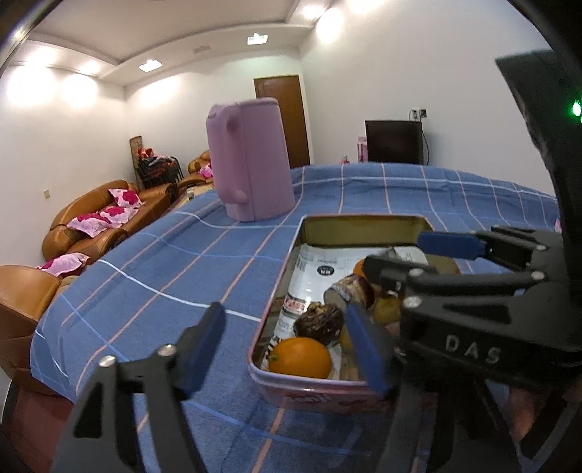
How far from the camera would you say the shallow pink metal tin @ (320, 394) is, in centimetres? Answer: Around 9.4 cm
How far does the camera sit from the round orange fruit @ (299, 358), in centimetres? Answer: Around 11.0 cm
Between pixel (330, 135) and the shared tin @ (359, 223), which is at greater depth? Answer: Pixel (330, 135)
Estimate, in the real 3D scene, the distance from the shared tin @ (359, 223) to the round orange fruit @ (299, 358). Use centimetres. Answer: Around 18.5 cm
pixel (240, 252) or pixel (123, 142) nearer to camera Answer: Pixel (240, 252)
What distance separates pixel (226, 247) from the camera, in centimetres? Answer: Around 31.3 cm
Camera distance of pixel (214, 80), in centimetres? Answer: Around 314.5 cm
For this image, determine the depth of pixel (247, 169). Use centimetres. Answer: Around 34.9 cm
